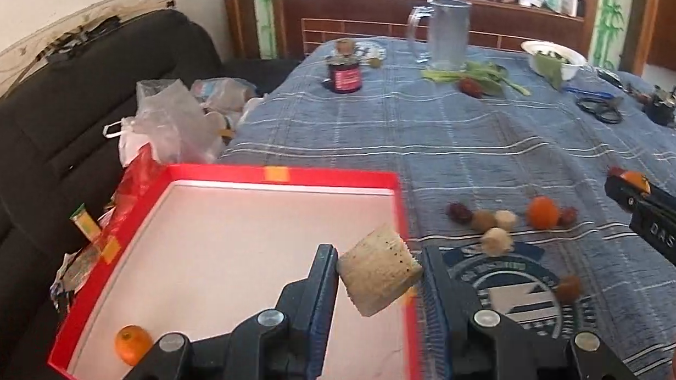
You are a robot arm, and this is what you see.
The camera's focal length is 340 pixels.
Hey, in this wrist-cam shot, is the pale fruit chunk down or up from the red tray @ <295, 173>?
down

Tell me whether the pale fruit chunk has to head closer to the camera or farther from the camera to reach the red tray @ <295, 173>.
farther

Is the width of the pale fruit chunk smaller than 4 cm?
yep

